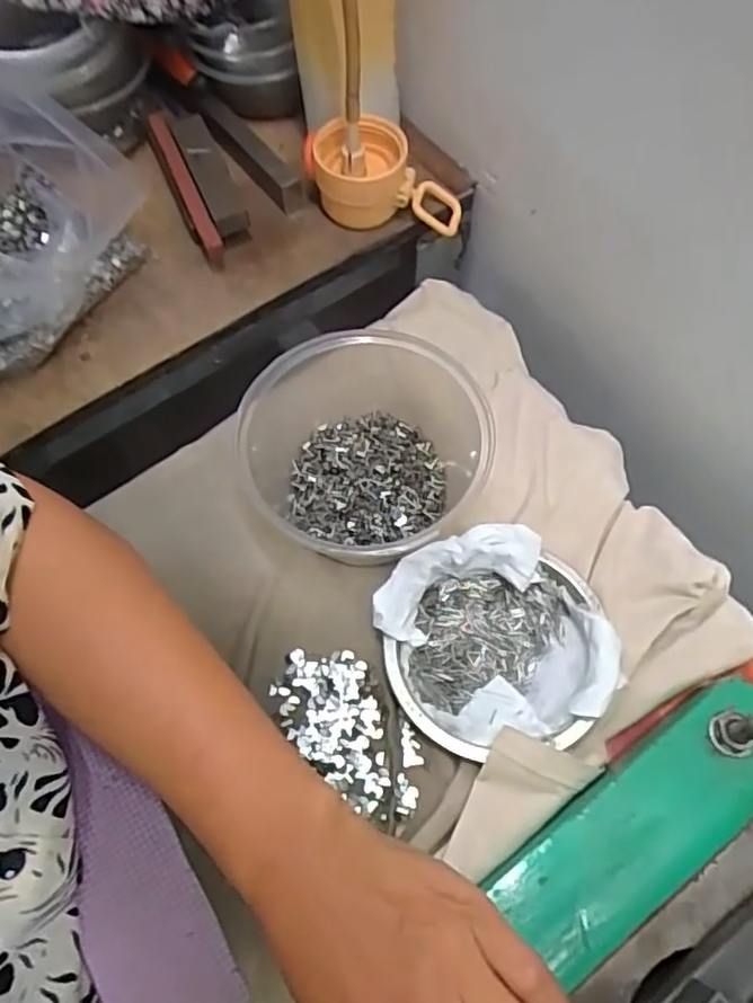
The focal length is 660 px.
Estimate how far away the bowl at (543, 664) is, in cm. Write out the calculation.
Edges: (382, 644), (620, 644)
Real size: about 13.4 cm
Size in pixels = 620 - 382 = 238 px
Distance = focal length * real size / size in pixels = 660 * 13.4 / 238 = 37.2 cm
